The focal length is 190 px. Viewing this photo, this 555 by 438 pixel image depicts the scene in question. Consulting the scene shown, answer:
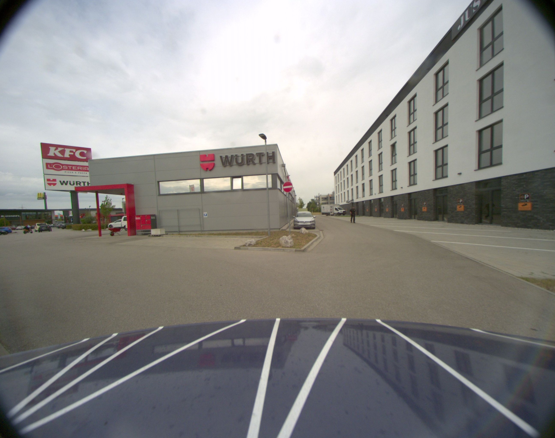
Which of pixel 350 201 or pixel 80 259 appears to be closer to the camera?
pixel 80 259

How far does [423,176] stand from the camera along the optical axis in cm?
1828

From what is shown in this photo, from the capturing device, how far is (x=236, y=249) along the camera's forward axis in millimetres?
8876

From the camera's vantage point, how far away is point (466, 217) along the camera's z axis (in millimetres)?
13617

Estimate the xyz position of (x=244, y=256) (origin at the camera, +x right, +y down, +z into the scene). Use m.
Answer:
(-1.30, 1.33, 7.44)

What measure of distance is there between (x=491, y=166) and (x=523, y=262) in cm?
1028

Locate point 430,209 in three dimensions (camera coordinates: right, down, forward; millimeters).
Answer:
(13608, -1089, 17488)

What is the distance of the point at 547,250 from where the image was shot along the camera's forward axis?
6.29 meters

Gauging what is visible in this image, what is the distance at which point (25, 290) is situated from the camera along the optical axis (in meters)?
5.00

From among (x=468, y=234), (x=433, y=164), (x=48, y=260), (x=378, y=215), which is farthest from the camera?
(x=378, y=215)

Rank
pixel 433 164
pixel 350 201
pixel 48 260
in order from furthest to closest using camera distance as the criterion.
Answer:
pixel 350 201
pixel 433 164
pixel 48 260

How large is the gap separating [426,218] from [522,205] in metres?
7.99

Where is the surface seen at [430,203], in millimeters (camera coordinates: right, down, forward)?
(13542, -1555, 17391)

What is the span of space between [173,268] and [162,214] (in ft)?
39.3

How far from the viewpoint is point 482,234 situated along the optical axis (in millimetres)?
10237

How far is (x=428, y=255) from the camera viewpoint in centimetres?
647

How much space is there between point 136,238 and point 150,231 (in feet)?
3.84

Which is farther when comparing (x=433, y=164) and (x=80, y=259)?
(x=433, y=164)

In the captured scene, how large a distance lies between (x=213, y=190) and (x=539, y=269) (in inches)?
644

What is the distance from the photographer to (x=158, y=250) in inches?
407

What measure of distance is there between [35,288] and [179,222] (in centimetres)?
1115

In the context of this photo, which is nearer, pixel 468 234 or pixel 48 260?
pixel 48 260

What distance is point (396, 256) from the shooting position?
655cm
